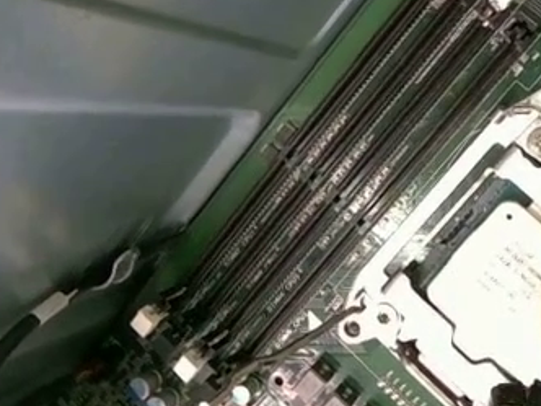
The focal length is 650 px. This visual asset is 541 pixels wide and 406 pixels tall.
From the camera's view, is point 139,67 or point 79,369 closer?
point 139,67

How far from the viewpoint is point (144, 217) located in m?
0.206

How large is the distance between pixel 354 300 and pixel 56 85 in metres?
0.117

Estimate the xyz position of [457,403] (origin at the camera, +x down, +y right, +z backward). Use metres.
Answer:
(0.059, 0.055, -0.189)

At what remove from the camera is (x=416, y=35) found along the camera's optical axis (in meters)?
0.183

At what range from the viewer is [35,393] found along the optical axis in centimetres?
22.6

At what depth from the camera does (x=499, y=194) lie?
176 mm

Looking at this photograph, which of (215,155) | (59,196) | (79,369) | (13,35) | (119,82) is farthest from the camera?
(79,369)

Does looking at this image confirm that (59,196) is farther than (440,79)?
No

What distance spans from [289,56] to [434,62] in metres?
0.042

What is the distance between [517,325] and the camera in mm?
175

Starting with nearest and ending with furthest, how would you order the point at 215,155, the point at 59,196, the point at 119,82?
the point at 119,82
the point at 59,196
the point at 215,155

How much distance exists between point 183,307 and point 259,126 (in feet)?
0.217

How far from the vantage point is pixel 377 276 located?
7.81 inches

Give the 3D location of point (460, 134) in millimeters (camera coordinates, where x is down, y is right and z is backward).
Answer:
(-20, 55, -182)

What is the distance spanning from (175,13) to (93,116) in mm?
28

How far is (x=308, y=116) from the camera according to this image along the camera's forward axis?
200 mm

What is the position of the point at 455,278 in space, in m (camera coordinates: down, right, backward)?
(0.021, 0.053, -0.181)

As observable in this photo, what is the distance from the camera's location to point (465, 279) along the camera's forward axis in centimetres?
18.0

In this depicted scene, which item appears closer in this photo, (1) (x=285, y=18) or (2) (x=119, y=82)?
(2) (x=119, y=82)

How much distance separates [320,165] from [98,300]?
8.4 centimetres

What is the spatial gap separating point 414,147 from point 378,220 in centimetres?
2.5

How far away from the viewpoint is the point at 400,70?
0.183 m
